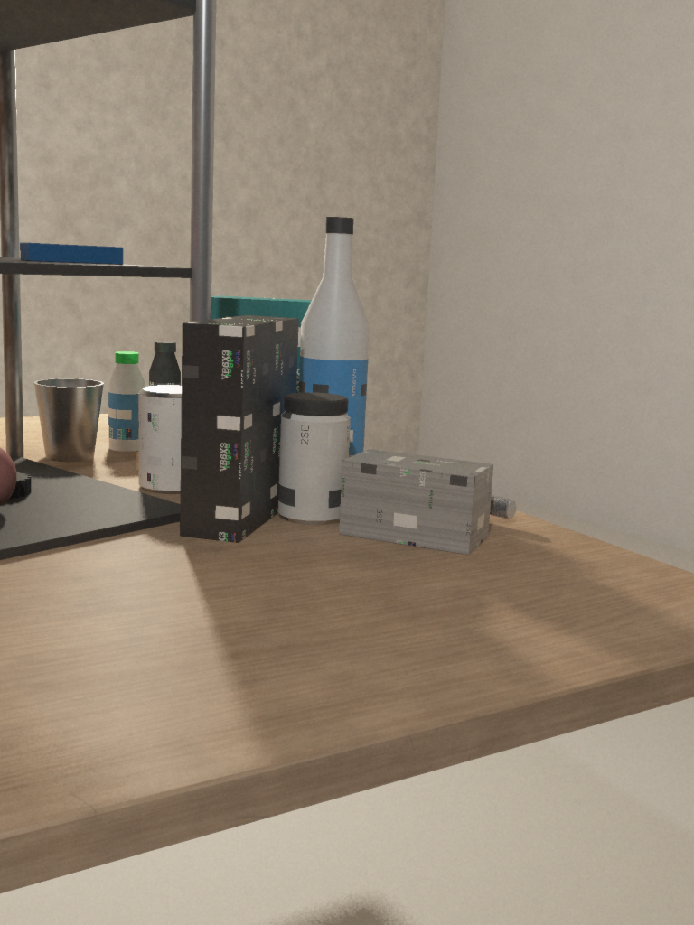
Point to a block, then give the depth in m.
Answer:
(70, 253), 0.919 m

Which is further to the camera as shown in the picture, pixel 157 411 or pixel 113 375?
pixel 113 375

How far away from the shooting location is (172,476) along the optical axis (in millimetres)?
1052

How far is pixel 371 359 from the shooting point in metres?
4.811

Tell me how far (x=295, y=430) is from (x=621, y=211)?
3411 millimetres

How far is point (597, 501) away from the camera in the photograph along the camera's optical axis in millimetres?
4214

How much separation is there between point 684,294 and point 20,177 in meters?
2.554

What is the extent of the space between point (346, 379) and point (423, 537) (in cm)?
23.9

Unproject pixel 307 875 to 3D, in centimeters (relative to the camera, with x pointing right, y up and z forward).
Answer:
(-6.9, -72.8, 172.8)

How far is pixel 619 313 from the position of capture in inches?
159.10

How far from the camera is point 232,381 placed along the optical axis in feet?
2.829

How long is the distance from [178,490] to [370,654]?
1.515ft

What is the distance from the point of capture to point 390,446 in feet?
16.377

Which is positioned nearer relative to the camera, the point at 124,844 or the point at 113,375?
the point at 124,844

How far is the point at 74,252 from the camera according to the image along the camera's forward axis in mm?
921

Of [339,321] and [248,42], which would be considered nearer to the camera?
[339,321]

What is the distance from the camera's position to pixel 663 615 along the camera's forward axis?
75.1cm

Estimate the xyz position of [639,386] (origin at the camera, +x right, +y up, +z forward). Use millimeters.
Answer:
(1191, 311, 3995)
